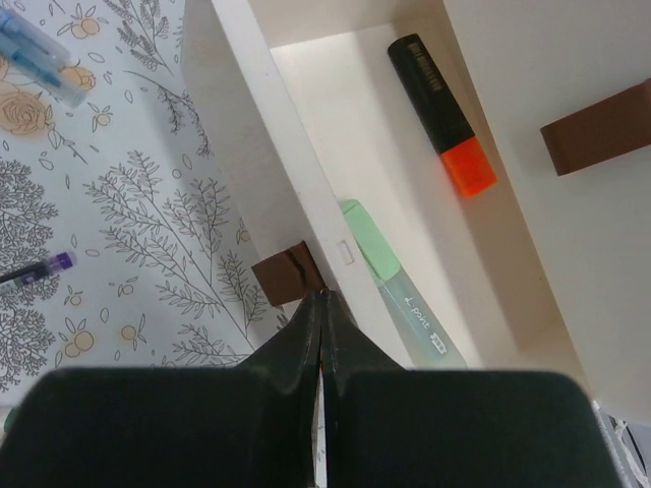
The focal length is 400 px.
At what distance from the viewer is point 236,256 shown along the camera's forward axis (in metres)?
0.279

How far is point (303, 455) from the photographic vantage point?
64 mm

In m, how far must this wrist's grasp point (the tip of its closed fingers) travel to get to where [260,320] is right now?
0.141

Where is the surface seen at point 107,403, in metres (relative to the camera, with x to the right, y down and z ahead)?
(-0.018, 0.013, 0.032)

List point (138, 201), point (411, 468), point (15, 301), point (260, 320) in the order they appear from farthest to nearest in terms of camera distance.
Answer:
point (260, 320) → point (138, 201) → point (15, 301) → point (411, 468)

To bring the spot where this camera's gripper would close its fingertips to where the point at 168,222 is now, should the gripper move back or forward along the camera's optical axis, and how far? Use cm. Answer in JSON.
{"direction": "forward", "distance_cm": 11.4}

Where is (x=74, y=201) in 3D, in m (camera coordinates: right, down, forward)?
(-0.154, -0.029, 0.242)

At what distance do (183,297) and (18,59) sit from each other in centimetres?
17.0

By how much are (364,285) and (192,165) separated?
0.609ft

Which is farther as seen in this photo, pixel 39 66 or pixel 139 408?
pixel 39 66

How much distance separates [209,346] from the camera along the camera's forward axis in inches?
10.35

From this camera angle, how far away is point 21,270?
0.719ft

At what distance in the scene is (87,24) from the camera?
0.259m

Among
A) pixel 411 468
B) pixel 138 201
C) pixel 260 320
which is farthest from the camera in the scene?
pixel 260 320

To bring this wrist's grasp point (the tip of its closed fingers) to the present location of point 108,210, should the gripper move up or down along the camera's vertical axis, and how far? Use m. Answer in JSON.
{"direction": "up", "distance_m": 0.043}

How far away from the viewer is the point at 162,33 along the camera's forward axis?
27.9 centimetres

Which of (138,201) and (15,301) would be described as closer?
(15,301)

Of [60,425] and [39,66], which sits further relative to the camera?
[39,66]

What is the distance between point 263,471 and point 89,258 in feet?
0.796

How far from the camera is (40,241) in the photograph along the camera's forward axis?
0.761ft

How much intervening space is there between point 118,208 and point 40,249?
0.049 metres

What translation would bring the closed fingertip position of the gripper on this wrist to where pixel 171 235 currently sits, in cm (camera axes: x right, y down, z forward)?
(-10.0, -2.8, 11.4)

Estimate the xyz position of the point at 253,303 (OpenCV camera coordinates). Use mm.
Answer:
(-50, 38, 279)

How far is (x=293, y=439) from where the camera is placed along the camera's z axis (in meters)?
0.055

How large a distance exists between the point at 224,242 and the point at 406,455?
0.259 m

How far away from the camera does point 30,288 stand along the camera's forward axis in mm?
227

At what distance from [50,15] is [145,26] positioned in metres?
0.055
